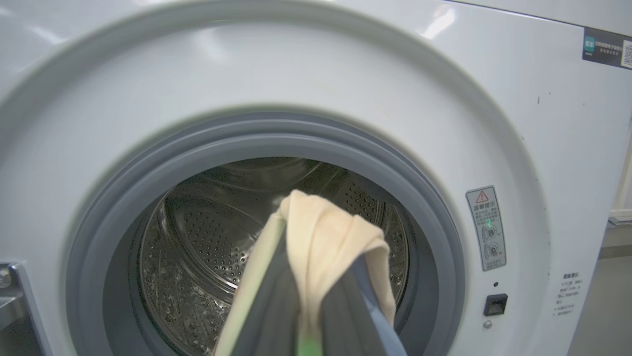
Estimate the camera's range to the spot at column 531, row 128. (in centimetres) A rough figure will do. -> 17 centimetres, roughly.
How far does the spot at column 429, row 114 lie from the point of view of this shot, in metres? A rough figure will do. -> Depth: 0.17 metres.
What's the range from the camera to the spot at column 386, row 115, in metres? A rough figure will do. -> Somewhere near 0.17 metres.
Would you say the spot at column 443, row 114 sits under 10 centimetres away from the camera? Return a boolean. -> False
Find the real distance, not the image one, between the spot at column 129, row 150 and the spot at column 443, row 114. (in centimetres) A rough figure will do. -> Roughly 22 centimetres in a straight line.
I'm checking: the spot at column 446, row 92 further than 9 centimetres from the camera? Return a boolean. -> True
